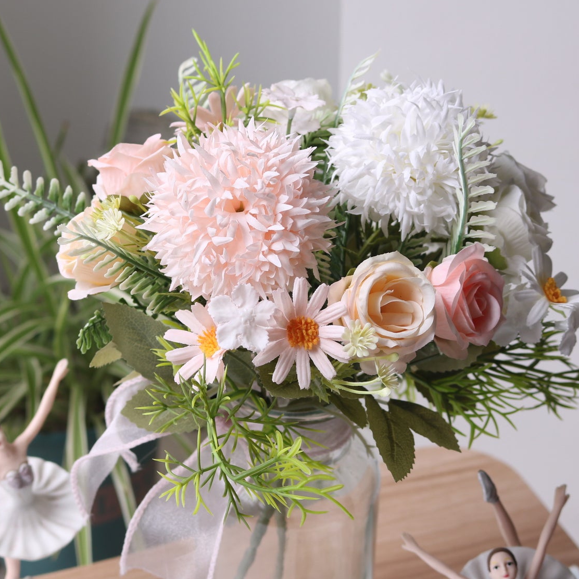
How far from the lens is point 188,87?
0.51m

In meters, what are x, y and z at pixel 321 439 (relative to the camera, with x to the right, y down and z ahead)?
(0.02, 0.11, 0.54)

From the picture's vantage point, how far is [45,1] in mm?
2073

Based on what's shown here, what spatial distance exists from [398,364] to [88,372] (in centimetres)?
104

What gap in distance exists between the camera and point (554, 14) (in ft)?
3.82

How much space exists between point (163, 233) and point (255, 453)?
0.15 m

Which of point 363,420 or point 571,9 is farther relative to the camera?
point 571,9

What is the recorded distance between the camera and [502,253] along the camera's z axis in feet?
1.52

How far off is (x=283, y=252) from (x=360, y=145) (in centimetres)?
8

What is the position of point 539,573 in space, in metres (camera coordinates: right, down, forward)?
(0.19, 0.21, 0.57)

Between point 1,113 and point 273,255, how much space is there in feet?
6.62

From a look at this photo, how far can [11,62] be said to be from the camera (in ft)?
4.43

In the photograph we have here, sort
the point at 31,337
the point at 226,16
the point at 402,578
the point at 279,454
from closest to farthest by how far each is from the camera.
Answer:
the point at 279,454 < the point at 402,578 < the point at 31,337 < the point at 226,16

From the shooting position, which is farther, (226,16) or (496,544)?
(226,16)

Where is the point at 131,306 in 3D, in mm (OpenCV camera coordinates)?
(-107, 12, 525)

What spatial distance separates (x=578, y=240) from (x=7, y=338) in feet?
3.11

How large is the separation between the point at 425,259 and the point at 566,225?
2.77 feet

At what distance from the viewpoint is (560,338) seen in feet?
1.63

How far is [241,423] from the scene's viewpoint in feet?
1.72

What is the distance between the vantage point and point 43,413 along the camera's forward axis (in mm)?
615

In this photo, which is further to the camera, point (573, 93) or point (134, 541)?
point (573, 93)

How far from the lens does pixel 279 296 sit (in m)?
0.40

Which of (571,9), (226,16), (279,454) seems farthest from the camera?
(226,16)
